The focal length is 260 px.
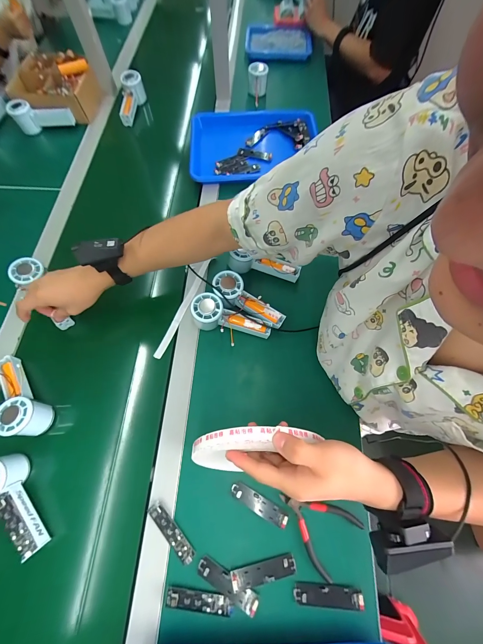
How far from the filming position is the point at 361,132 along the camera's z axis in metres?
0.224

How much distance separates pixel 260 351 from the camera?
19.97 inches

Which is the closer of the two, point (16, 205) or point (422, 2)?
point (16, 205)

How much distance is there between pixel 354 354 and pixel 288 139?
2.143 feet

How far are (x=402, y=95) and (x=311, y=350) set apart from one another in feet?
1.269

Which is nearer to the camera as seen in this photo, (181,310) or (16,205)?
(181,310)

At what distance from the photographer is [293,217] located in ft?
1.007

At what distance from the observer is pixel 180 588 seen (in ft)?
1.188

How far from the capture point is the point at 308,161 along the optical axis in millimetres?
269

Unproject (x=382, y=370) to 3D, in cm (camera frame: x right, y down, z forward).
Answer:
(16.9, 5.8, 30.9)

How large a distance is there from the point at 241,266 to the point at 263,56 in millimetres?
919

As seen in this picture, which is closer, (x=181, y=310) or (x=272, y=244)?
(x=272, y=244)

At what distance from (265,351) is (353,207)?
319 millimetres

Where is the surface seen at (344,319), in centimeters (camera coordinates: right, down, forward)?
(12.9, -0.3, 32.4)

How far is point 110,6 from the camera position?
2.775 ft

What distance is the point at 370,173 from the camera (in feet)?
0.722

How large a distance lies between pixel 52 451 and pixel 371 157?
65.2 cm

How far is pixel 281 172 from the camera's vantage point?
29.5cm

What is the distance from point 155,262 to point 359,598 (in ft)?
1.887

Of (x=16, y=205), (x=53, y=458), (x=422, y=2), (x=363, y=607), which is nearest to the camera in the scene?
(x=363, y=607)

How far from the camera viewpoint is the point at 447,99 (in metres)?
0.181

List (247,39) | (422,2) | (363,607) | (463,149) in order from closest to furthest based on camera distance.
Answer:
(463,149)
(363,607)
(422,2)
(247,39)

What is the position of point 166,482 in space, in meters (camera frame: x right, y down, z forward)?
(-0.122, 0.260, 0.420)
